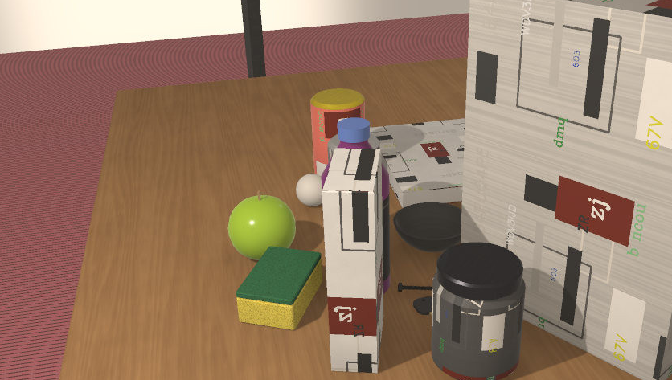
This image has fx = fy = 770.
**Question:** In this picture, how far from the camera is the sponge near (280, 288)?
A: 72 centimeters
B: 35 centimeters
C: 149 centimeters
**Answer:** A

**Question:** From the camera, how far is the ball near (309, 190)?
A: 92 centimeters
B: 129 centimeters
**Answer:** A

**Question:** The surface at (254, 174) vs the box near (354, 258), which is nearer the lens?
A: the surface at (254, 174)
B: the box near (354, 258)
**Answer:** B

**Question:** I want to know how far the surface at (357, 111) is from the camera.
A: 43 centimeters
B: 20 centimeters
C: 9 centimeters
D: 92 centimeters
**Answer:** D

